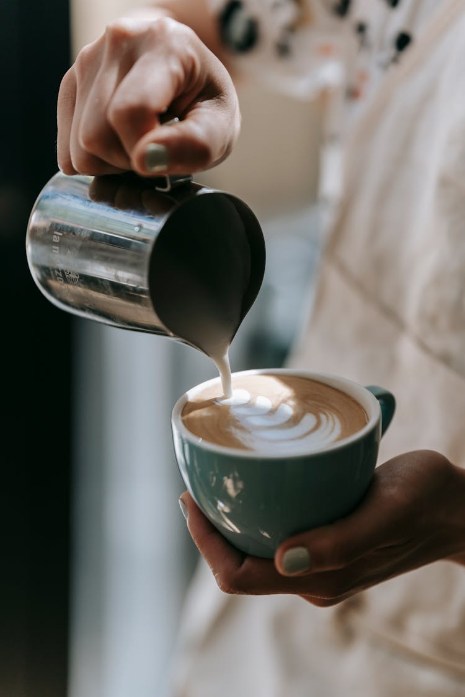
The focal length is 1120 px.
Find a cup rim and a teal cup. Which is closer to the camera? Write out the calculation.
Cup rim: pixel (294, 372), depth ≈ 60.3 cm
Teal cup: pixel (280, 479), depth ≈ 51.6 cm
Comparison: 51.6 < 60.3
Answer: teal cup
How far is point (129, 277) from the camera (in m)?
0.50
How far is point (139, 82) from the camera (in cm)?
46.7
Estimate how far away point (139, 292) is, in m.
0.50
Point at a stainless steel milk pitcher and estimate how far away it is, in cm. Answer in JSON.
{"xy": [146, 254], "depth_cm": 48.6}
